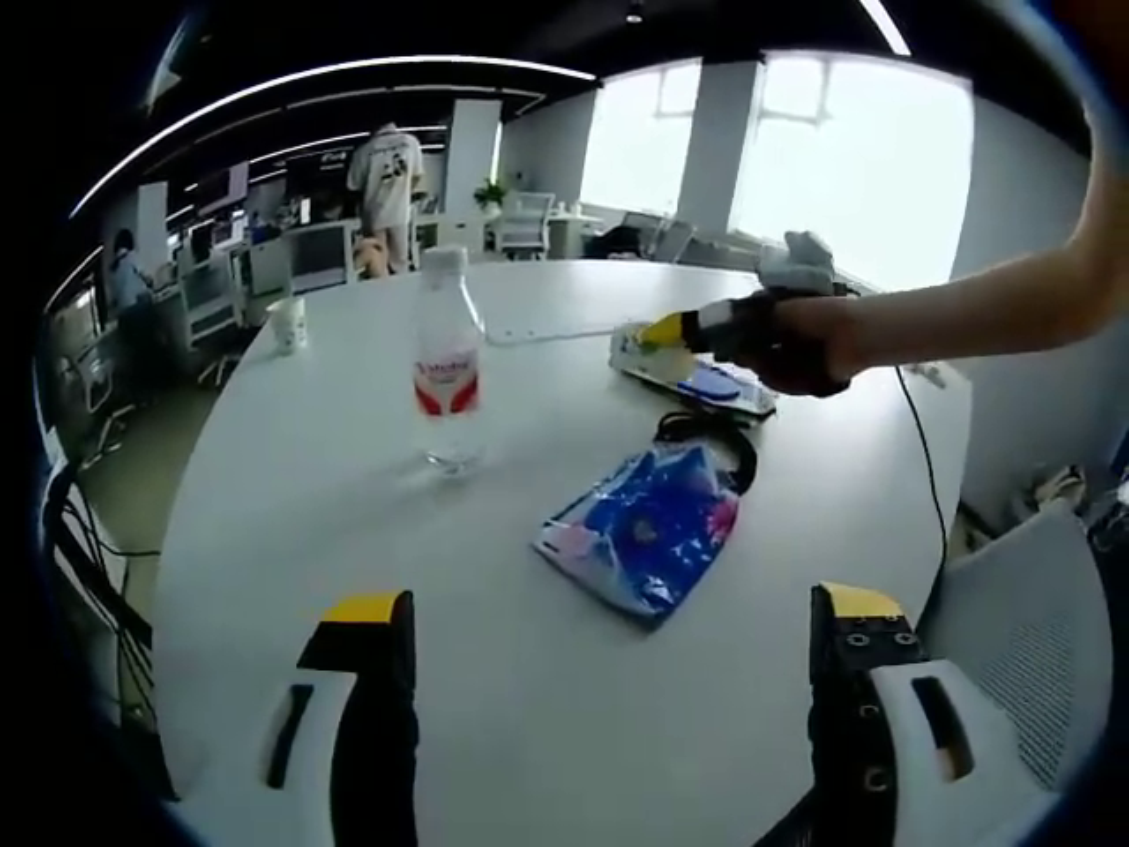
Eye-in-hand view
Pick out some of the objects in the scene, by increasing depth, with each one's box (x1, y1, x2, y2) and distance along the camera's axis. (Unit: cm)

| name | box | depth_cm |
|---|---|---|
| clear plastic bottle | [413, 245, 483, 475] | 22.0 |
| blue plastic packet | [533, 443, 739, 626] | 23.8 |
| black coiled cable | [654, 411, 759, 496] | 37.3 |
| gray mesh chair | [651, 221, 695, 263] | 202.3 |
| gray mesh chair | [621, 212, 663, 259] | 250.0 |
| green potted plant | [473, 180, 506, 221] | 283.7 |
| gray mesh chair | [494, 192, 554, 259] | 284.1 |

